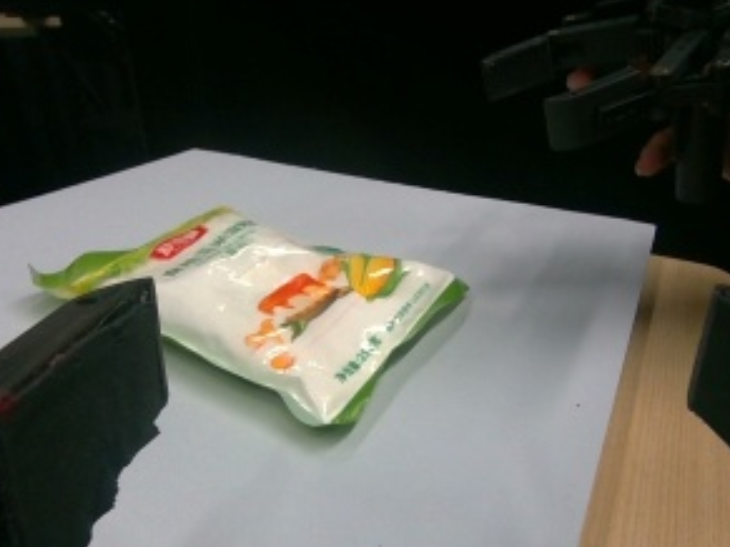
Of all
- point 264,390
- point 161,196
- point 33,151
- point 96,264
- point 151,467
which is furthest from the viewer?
point 33,151

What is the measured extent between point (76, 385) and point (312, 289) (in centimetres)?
22.4

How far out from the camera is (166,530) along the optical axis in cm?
18.4

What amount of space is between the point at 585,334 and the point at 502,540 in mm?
147

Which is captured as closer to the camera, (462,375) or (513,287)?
(462,375)

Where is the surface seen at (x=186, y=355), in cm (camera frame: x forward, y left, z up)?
(27.9, 9.1, -4.2)

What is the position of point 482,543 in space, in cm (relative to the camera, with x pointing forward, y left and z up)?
(18.1, -4.0, -9.1)

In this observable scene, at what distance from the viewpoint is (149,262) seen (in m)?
0.32

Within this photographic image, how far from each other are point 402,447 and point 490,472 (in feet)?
0.12

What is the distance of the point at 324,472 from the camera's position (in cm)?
20.8

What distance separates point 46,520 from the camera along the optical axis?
2.38 inches

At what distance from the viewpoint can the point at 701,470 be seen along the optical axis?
0.771 ft

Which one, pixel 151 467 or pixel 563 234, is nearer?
pixel 151 467

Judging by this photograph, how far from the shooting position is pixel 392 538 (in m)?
0.18

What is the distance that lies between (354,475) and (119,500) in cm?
8.6

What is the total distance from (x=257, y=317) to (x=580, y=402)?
0.16 metres

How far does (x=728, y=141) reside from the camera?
31.3 cm

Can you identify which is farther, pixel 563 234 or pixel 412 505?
pixel 563 234

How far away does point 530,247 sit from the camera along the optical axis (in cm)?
40.0

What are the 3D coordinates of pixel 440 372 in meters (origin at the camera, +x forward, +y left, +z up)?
(0.266, -0.037, -0.049)

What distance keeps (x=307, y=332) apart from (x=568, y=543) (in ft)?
0.46

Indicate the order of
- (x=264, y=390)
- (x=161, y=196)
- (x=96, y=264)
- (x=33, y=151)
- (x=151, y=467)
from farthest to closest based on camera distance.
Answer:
(x=33, y=151)
(x=161, y=196)
(x=96, y=264)
(x=264, y=390)
(x=151, y=467)

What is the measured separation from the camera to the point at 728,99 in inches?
8.47
